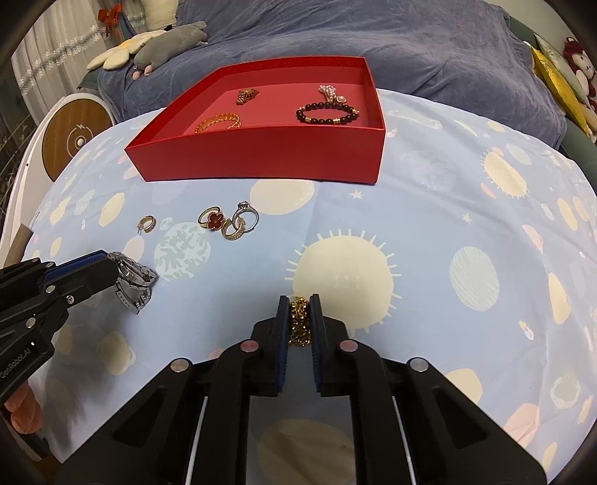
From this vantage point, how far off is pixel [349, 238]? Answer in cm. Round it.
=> Pixel [349, 238] sits 15 cm from the camera.
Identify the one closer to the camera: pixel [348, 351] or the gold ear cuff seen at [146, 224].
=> When pixel [348, 351] and the gold ear cuff seen at [146, 224] are compared by distance to the camera, the closer is pixel [348, 351].
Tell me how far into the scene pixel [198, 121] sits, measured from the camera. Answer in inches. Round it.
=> Pixel [198, 121] lies at roughly 11 in from the camera.
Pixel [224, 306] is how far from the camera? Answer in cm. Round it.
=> From the lens, pixel [224, 306] is about 13 cm away.
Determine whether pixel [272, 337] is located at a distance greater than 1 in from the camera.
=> Yes.
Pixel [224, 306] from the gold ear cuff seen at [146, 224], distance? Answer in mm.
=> Pixel [224, 306] and the gold ear cuff seen at [146, 224] are 116 mm apart.
